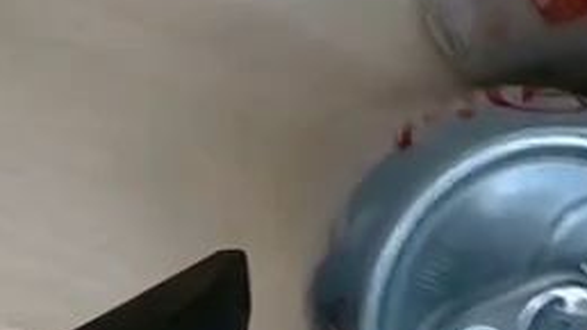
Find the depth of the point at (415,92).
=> It's roughly 21.4 cm from the lens.
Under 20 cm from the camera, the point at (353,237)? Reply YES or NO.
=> YES
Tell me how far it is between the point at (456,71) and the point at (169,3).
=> I'd say 8.1 cm.
